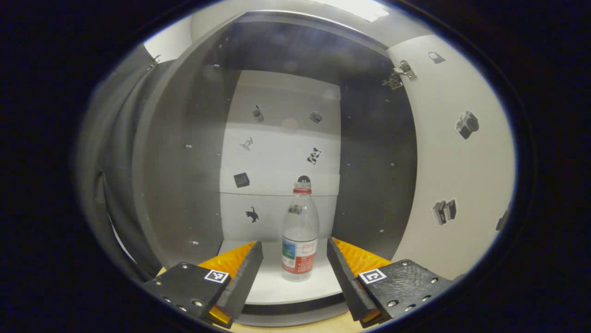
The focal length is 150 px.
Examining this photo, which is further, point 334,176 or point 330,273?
point 334,176

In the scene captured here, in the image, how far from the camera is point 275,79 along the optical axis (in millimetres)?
444

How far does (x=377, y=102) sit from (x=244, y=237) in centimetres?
60.1

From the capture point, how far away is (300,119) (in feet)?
1.545

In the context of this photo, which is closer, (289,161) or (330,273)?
(330,273)

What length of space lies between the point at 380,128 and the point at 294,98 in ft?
1.027

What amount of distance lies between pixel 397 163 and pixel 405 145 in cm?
4.8

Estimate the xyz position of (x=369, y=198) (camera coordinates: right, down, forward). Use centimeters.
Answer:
(19.3, 8.5, 33.5)

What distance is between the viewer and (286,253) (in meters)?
0.235

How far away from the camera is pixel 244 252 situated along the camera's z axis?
0.114m

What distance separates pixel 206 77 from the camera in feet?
0.556

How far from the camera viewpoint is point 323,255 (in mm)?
360

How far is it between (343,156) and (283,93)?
327mm

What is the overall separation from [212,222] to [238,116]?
35.9cm

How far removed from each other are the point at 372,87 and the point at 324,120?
0.222 metres

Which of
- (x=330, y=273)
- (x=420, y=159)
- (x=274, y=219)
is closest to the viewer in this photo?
(x=420, y=159)

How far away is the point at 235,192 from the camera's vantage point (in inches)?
16.33

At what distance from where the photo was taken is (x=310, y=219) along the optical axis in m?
0.234

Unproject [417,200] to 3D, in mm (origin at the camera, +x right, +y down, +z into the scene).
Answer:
(219, 62, 188)

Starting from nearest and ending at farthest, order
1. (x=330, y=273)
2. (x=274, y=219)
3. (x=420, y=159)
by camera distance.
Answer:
(x=420, y=159) → (x=330, y=273) → (x=274, y=219)

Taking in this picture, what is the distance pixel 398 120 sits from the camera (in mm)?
244

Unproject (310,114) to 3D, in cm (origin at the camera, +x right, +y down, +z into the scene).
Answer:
(5.9, -21.8, 47.9)

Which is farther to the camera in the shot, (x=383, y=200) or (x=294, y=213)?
(x=383, y=200)
